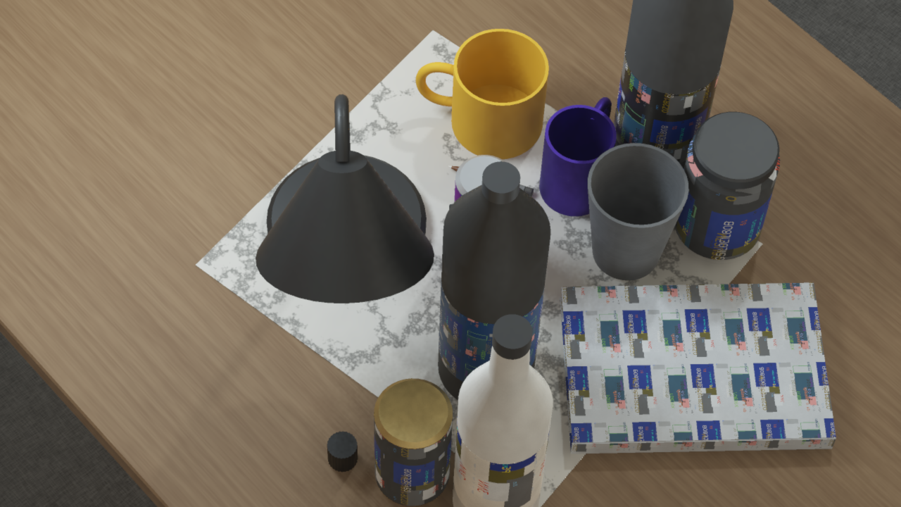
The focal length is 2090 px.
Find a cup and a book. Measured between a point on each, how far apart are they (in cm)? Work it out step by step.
Cup: pixel (634, 199), depth: about 195.4 cm
Book: pixel (695, 368), depth: about 188.4 cm
Offset across the image: about 16.2 cm
Depth offset = 195.4 - 188.4 = 7.0 cm
Straight-line distance = sqrt(offset across the image^2 + depth offset^2) = sqrt(16.2^2 + 7.0^2) = 17.6 cm
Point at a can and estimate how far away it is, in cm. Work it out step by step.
Location: (412, 441)
Edge pixels: (374, 442), (450, 442)
Apparent size = 450 - 374 = 76 px
Physical size: about 6.4 cm
Depth = focal length * physical size / apparent size = 2090 * 6.4 / 76 = 176.0 cm
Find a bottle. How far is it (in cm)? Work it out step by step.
Location: (502, 424)
Edge pixels: (457, 408), (551, 414)
Apparent size = sqrt((551 - 457)^2 + (414 - 408)^2) = 94 px
Physical size: about 7.5 cm
Depth = focal length * physical size / apparent size = 2090 * 7.5 / 94 = 166.8 cm
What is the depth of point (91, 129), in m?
2.031
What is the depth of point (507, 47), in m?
2.011
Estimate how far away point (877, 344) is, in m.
1.927
